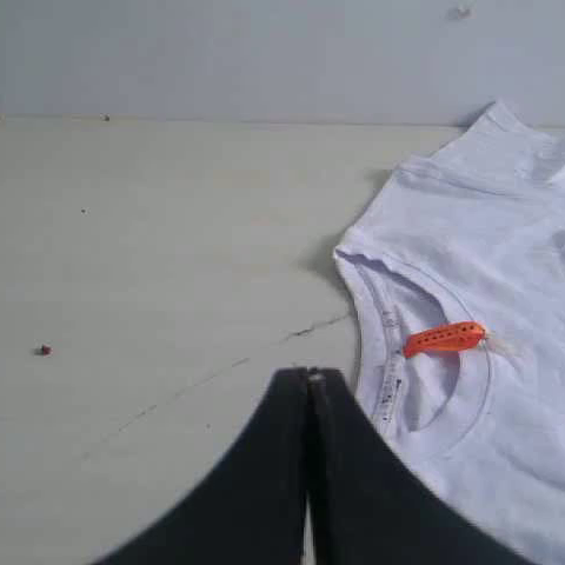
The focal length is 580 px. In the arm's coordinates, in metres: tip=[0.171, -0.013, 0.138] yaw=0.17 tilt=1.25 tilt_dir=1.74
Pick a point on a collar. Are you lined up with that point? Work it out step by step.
Collar: pixel (369, 352)
Where the gripper would land, going straight down: below the image
Offset right in the image ≈ 0.042 m
Offset up in the image ≈ 0.173 m
Image right, in the arm's axes = (cos(yaw), sin(yaw)) = (cos(0.17), sin(0.17)) = (0.986, 0.169)
Image up, in the arm's axes = (-sin(yaw), cos(yaw)) = (-0.169, 0.986)
Move = offset right * image right + offset up * image up = 0.042 * (0.986, 0.169) + 0.173 * (-0.169, 0.986) = (0.012, 0.178) m
Goal = tip + move = (0.171, -0.013) + (0.012, 0.178) = (0.183, 0.165) m
Length of the move = sqrt(0.012^2 + 0.178^2) = 0.178 m
Lined up (within 0.02 m)? 0.178 >= 0.02, so no
